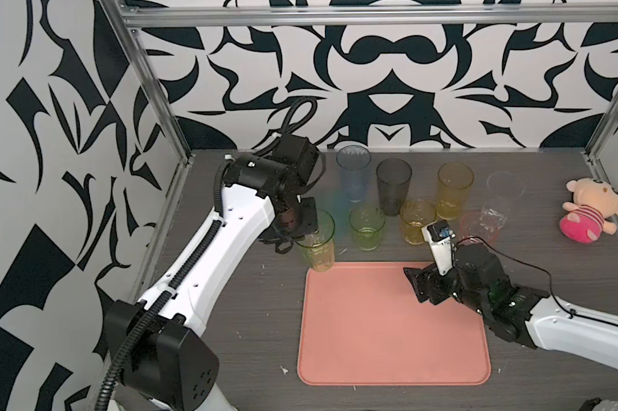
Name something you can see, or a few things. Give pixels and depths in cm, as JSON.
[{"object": "tall blue glass", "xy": [353, 160], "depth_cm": 106.6}, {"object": "tall dark grey glass", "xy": [394, 176], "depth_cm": 102.0}, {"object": "short pink glass", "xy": [475, 227], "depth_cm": 103.2}, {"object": "short green glass", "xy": [365, 221], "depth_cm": 105.1}, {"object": "tall amber glass", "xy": [454, 178], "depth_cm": 100.4}, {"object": "pink plush pig toy", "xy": [594, 206], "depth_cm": 104.1}]
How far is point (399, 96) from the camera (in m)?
1.157
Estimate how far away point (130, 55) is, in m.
1.018
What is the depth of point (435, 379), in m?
0.840
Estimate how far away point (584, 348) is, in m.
0.552
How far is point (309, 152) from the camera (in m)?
0.663
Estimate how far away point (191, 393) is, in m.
0.465
